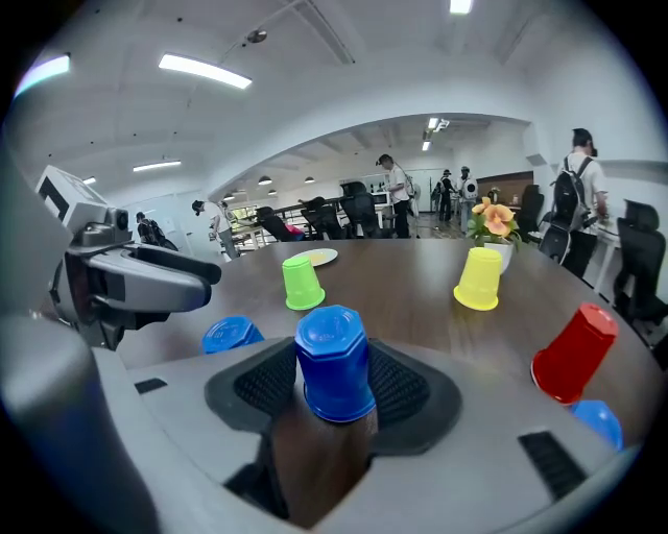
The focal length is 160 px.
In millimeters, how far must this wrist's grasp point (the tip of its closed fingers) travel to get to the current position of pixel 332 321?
17

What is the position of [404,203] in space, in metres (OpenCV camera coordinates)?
(1.176, -1.031, 2.459)

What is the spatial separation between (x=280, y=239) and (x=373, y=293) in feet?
6.779

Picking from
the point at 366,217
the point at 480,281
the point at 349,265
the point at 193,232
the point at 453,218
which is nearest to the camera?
the point at 480,281

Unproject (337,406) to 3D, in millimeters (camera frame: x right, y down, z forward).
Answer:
(2, 101, 90)

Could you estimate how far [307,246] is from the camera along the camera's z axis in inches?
26.25

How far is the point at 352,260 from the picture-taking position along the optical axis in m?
0.444

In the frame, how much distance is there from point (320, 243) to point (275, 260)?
21.7cm

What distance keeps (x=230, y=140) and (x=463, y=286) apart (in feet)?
16.413

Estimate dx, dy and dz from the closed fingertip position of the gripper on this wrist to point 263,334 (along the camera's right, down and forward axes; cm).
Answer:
(-10.1, 5.2, 10.7)

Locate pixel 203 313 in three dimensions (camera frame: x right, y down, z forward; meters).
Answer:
(-0.291, 0.108, 0.280)

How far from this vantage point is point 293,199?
15.736 ft

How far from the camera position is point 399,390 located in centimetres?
6.4

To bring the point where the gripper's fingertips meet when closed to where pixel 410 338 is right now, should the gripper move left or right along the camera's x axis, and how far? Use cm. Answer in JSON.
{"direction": "right", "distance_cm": 9.9}

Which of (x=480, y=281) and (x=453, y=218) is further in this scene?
(x=453, y=218)

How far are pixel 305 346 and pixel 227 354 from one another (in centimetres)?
4.4

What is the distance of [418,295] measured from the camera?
246 millimetres

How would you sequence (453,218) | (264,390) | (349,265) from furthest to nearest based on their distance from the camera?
1. (453,218)
2. (349,265)
3. (264,390)

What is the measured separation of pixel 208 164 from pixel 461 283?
6038 mm

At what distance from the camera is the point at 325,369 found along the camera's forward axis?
84 millimetres

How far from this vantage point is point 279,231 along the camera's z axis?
6.526 feet

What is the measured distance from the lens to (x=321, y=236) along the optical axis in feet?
7.231

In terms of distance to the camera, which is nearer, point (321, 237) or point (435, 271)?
point (435, 271)

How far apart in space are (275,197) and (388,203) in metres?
4.080

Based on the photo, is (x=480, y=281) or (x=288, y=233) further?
(x=288, y=233)

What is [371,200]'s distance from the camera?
5.674 feet

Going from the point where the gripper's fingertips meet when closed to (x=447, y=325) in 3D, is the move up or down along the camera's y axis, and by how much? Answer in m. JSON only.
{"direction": "down", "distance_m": 0.028}
